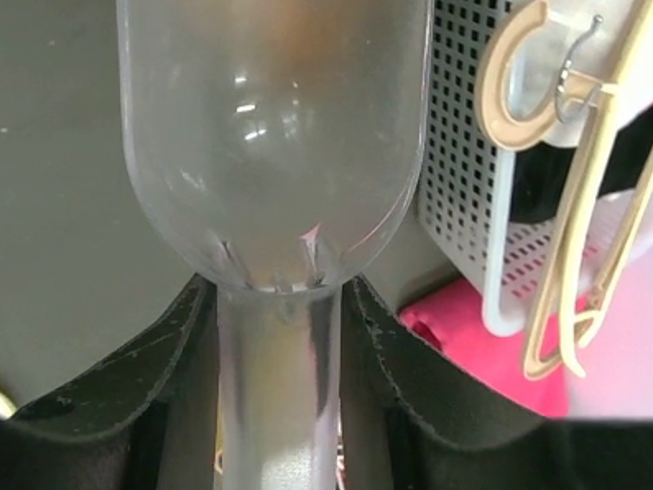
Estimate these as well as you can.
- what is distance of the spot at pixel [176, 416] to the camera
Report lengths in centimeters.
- 7.7cm
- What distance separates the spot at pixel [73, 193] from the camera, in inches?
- 12.6in
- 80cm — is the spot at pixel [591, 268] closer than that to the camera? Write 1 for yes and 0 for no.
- 1
